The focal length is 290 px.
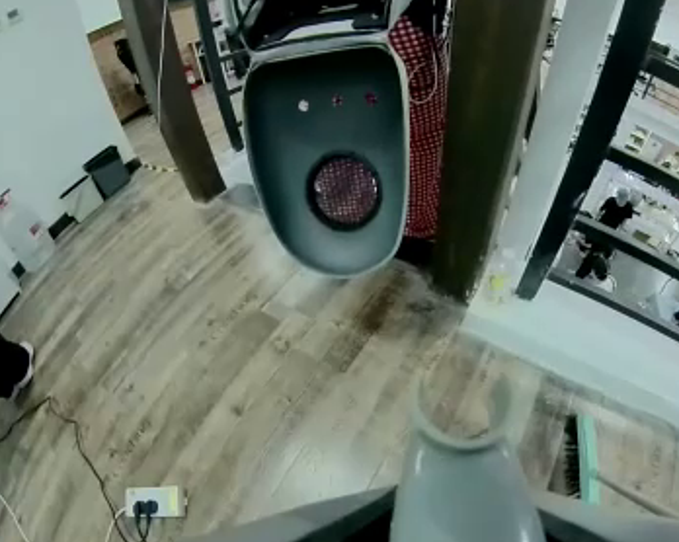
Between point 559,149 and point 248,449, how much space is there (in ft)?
3.56

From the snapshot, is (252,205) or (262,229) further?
(252,205)

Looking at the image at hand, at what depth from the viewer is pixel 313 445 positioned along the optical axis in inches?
26.55

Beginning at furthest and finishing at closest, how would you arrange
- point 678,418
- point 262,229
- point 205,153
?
point 205,153 > point 262,229 > point 678,418

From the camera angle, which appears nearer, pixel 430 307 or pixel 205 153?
pixel 430 307

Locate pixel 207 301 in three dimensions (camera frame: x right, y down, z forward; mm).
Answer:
(-488, 96, 1114)

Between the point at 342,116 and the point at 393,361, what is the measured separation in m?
0.61

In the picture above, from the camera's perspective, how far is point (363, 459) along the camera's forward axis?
0.62 meters

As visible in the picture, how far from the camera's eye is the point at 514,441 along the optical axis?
55.6 centimetres

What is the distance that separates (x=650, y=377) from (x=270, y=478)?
1085 millimetres

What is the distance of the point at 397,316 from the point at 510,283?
0.36 meters

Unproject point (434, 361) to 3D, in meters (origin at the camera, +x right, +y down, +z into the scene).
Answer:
(0.258, 0.251, 0.766)

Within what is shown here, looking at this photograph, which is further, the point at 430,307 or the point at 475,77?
the point at 430,307

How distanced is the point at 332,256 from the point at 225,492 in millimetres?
650

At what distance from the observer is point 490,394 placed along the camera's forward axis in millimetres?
659

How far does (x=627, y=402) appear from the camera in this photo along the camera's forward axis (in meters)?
0.52

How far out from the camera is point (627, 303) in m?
0.52

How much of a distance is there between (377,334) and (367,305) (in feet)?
0.39

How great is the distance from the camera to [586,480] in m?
0.35

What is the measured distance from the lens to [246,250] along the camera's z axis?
4.182 feet

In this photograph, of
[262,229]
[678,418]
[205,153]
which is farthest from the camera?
[205,153]

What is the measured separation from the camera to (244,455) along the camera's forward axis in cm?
69.2

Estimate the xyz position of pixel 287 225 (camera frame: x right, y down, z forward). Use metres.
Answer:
(-0.120, -0.106, 0.719)
